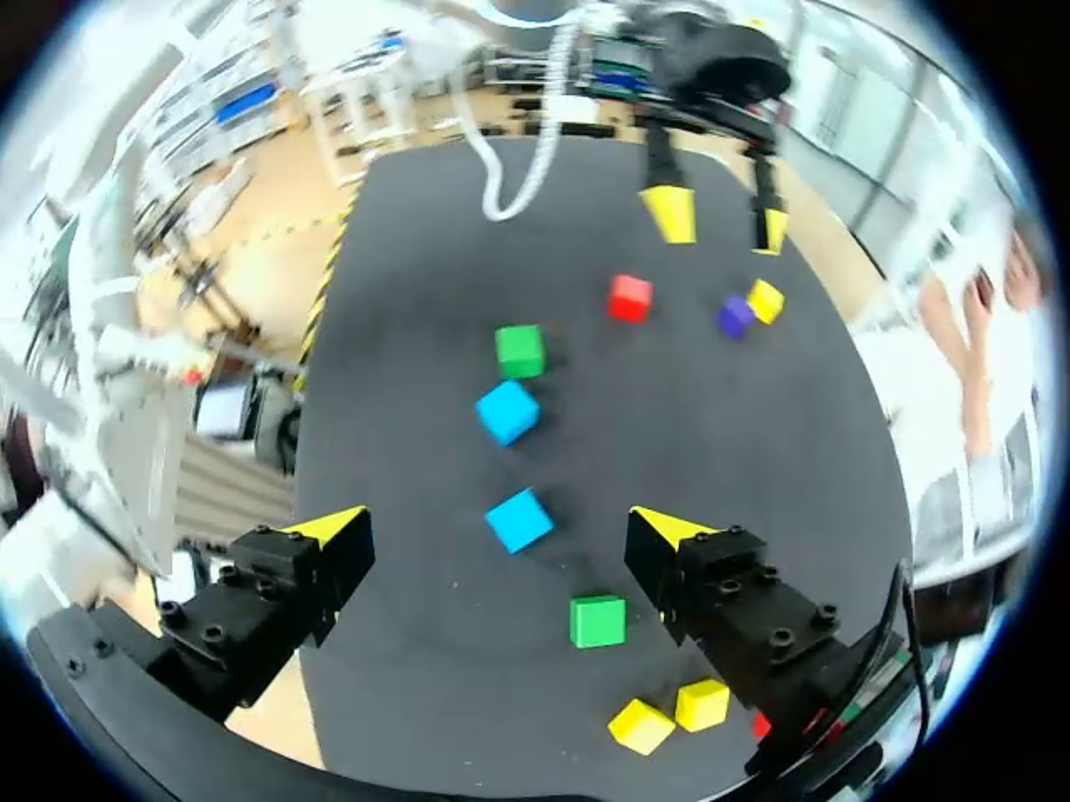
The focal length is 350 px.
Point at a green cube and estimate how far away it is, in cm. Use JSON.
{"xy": [596, 617], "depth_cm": 17.6}
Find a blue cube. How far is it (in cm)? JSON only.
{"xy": [519, 518], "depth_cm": 20.6}
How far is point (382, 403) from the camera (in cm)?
27.4
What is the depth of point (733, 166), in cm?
213.8
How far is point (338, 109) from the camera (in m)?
2.687
